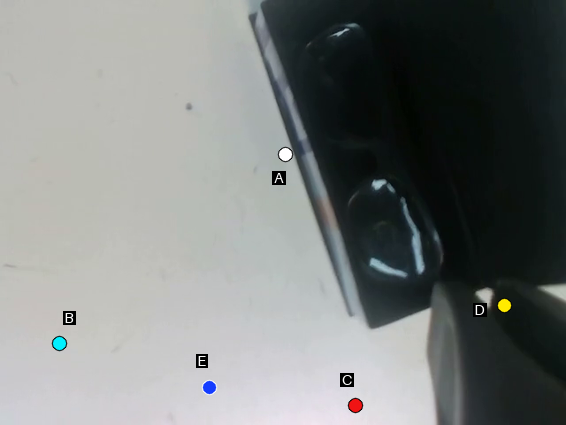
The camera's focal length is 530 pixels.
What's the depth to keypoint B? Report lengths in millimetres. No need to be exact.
Approx. 280 mm.
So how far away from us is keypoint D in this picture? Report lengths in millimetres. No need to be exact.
Approx. 105 mm.
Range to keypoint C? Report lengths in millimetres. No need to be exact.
Approx. 299 mm.
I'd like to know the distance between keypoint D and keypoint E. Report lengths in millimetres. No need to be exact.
Approx. 214 mm.
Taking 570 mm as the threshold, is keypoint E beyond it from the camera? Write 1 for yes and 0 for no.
0
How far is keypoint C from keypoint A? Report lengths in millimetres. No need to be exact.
Approx. 143 mm.
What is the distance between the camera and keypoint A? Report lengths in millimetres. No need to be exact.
Approx. 285 mm.
